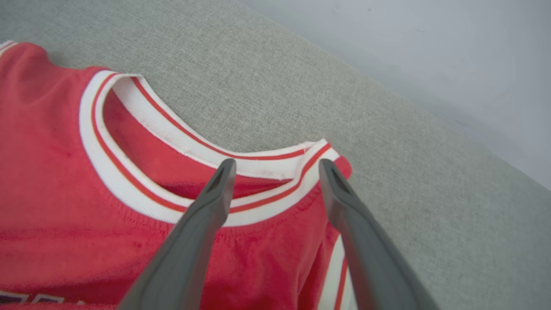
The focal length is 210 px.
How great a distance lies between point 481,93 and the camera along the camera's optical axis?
0.973 feet

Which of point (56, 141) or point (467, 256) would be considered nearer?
point (56, 141)

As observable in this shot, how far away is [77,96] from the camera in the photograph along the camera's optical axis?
12.0 centimetres

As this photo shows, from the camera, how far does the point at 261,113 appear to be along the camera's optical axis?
0.158 metres

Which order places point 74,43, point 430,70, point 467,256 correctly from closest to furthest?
point 74,43 → point 467,256 → point 430,70

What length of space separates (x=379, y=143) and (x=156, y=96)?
17.6 cm

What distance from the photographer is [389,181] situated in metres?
0.168

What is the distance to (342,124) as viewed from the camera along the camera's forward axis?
174 mm

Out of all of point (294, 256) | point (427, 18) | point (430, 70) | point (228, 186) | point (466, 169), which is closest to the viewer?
point (228, 186)

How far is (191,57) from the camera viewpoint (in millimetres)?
159

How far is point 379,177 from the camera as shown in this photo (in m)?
0.167

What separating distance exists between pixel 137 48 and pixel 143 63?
0.014 m

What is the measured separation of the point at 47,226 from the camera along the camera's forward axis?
3.94 inches

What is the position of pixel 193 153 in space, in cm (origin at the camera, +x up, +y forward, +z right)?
(0.0, 13.2, -5.0)

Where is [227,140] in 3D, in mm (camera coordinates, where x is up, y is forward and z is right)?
(9, 145, -33)

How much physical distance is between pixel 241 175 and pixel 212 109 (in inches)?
2.14

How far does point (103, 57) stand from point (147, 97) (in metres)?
0.046

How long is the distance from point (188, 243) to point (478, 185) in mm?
257

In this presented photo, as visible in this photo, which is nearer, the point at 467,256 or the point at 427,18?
the point at 467,256

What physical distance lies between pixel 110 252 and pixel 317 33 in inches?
14.12

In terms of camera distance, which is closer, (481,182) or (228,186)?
(228,186)

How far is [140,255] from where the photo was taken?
109 millimetres

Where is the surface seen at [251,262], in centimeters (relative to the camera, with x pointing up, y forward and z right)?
(-6.1, 11.6, -1.3)
